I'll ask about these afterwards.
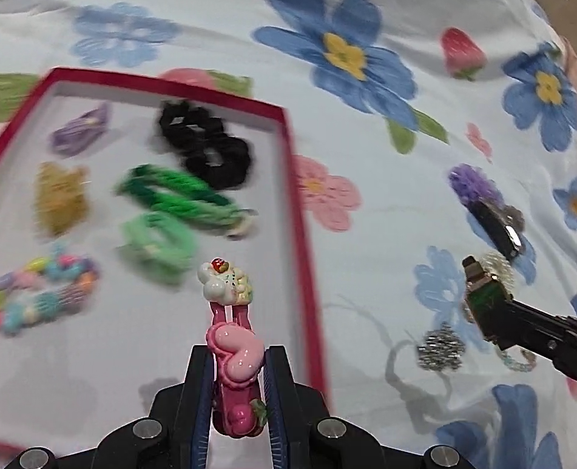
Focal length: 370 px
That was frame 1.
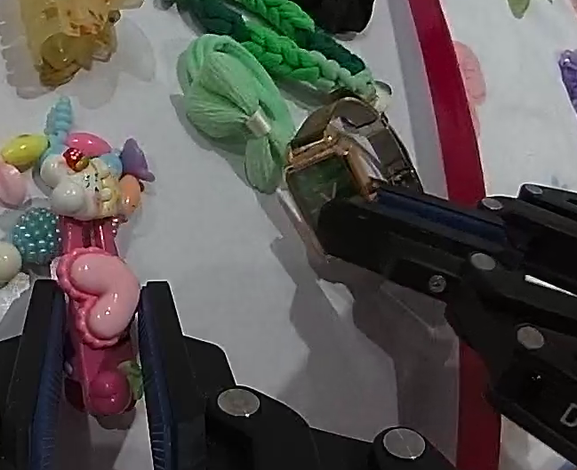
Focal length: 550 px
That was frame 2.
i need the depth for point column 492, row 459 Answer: 6.4 inches
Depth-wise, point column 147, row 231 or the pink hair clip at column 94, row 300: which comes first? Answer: the pink hair clip at column 94, row 300
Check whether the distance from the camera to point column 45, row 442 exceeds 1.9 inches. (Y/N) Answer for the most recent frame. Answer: Y
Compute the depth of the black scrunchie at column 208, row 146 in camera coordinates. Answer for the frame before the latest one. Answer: 10.7 inches
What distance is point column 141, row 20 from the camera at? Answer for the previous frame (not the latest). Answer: 12.9 inches
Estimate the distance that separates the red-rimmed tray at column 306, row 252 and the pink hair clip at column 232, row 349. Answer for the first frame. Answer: 4.7 inches
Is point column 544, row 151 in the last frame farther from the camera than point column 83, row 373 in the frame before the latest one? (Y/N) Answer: Y
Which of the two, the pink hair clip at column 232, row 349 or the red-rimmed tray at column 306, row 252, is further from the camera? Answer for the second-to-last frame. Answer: the red-rimmed tray
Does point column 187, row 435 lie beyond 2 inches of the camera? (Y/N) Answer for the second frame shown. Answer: Y
